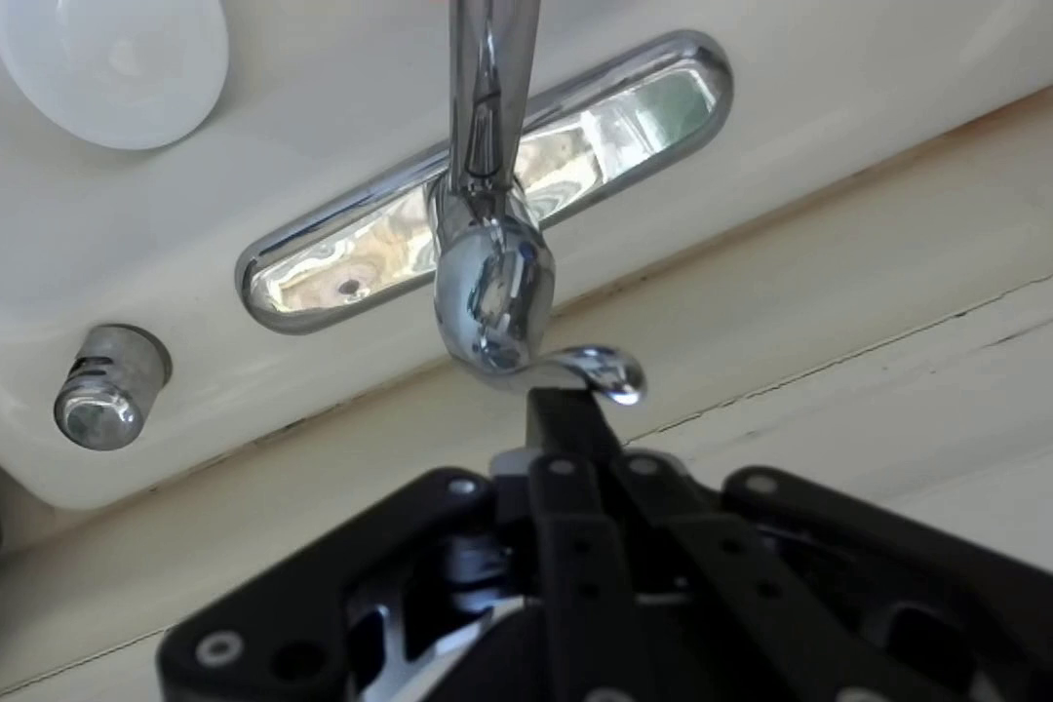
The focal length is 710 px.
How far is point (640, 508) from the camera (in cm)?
11.4
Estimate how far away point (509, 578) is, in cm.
12.5
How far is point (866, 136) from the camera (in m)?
0.34
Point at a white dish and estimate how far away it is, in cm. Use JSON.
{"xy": [112, 68], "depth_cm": 44.5}
